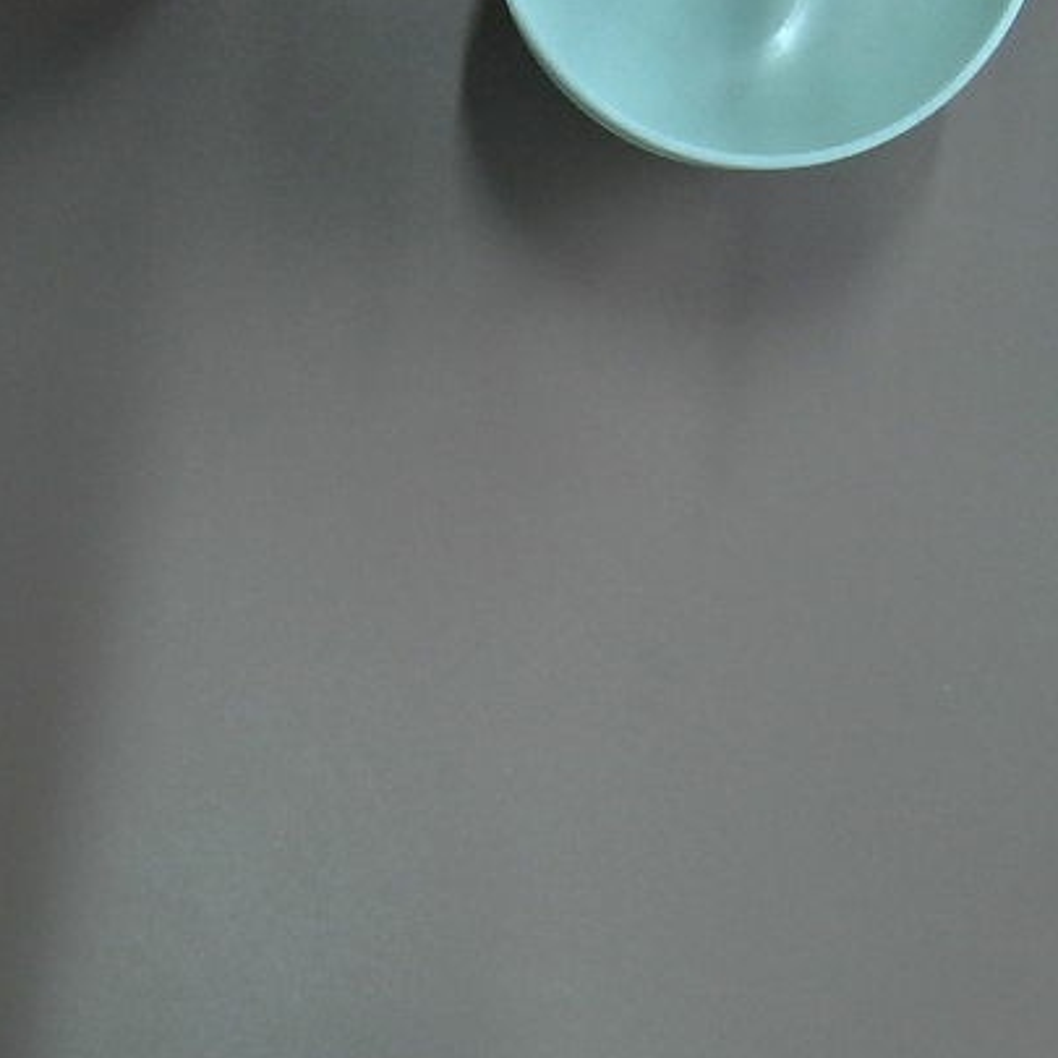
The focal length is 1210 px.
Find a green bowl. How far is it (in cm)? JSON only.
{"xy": [732, 40], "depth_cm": 33.6}
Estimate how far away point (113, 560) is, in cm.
34.8
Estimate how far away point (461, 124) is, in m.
0.342
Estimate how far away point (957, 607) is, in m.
0.361
